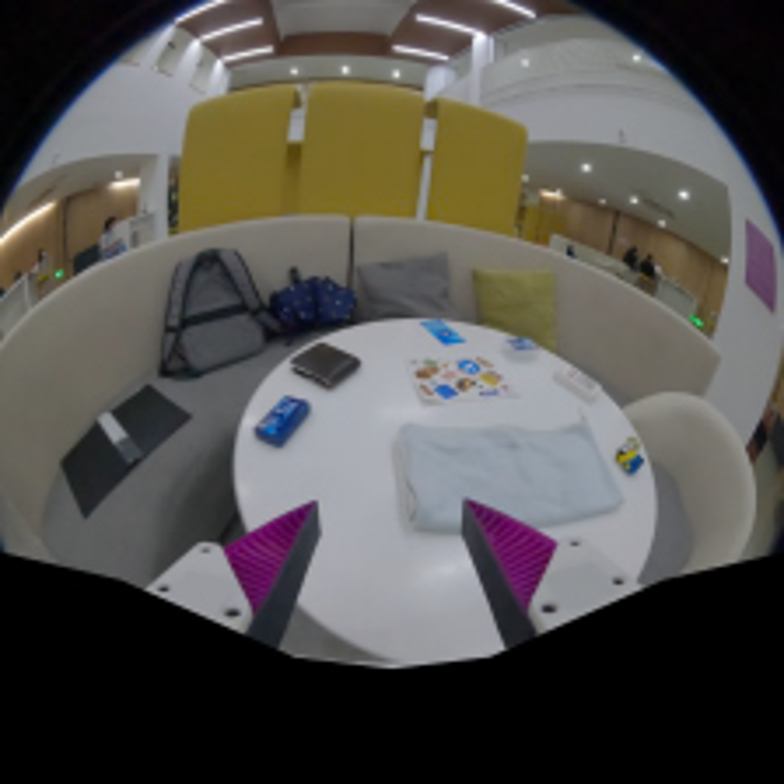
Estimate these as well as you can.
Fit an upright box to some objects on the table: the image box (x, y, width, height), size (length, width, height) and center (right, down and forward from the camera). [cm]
light blue towel: [399, 424, 224, 108], [37.2, 18.5, 3.1], [19.5, 12.0, 42.7] cm
blue packet: [256, 396, 56, 52], [9.1, 5.1, 2.3], [-17.2, 4.8, 46.6] cm

